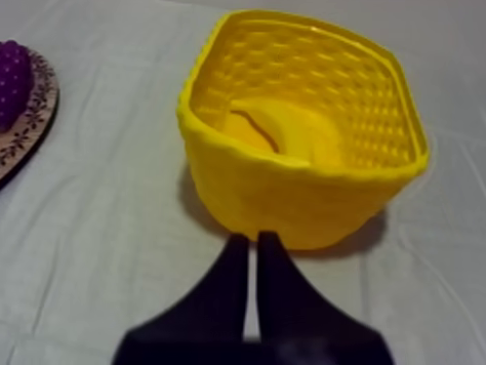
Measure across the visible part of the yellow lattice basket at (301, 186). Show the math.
Physical span ≈ 16.4 cm
Edge pixels: (181, 94), (418, 173)
Span in pixels = √((418 − 181)² + (173 − 94)²) = 250 px
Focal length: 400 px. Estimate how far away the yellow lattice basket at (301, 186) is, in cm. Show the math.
Depth = focal length × physical span ÷ span in pixels = 400 × 16.4 ÷ 250 = 26.2 cm
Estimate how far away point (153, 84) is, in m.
0.43
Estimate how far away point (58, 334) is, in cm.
22.8
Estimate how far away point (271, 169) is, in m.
0.23
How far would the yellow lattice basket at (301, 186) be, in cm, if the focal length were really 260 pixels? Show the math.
Depth = focal length × physical span ÷ span in pixels = 260 × 16.4 ÷ 250 = 17.1 cm
